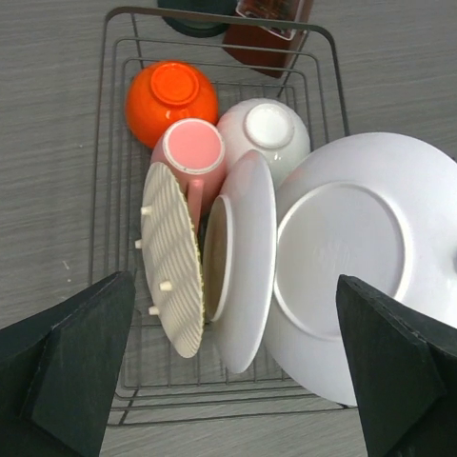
Do your fingertips sit left of the dish rack at [174, 389]? (yes/no) no
Which sideways direction, as seen in the image, moves the gripper toward the orange bowl at [171, 92]? left
Which way, closer to the camera or farther from it, must the large white plate at [239, 240] be carried to arrive at the dish rack at [174, 389]? farther
